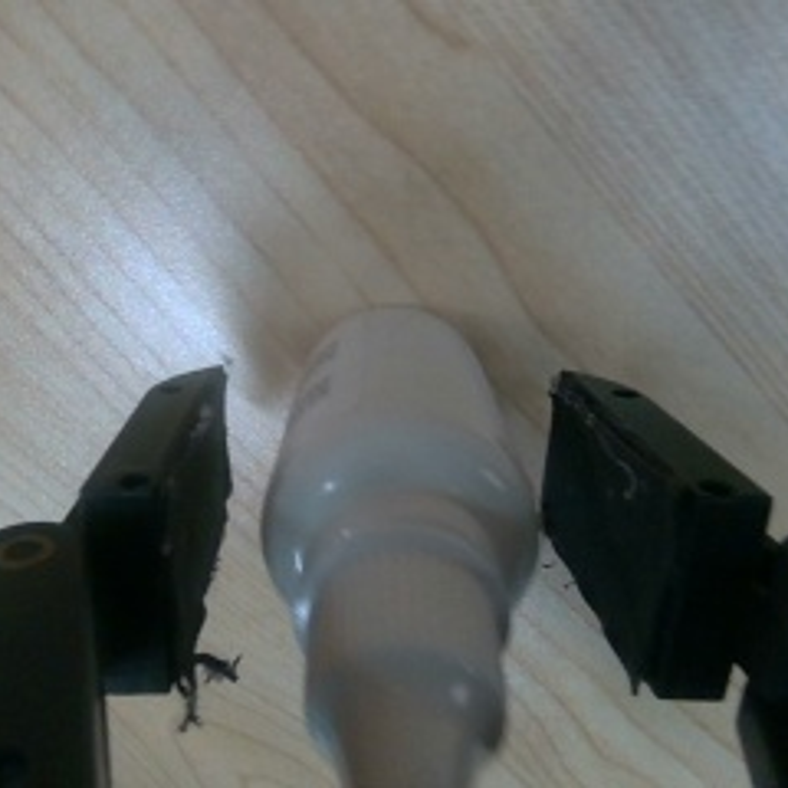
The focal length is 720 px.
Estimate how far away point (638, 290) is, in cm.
11.4
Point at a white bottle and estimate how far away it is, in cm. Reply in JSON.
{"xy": [398, 533], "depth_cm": 6.5}
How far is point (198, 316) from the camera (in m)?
0.12
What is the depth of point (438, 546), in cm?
6.5
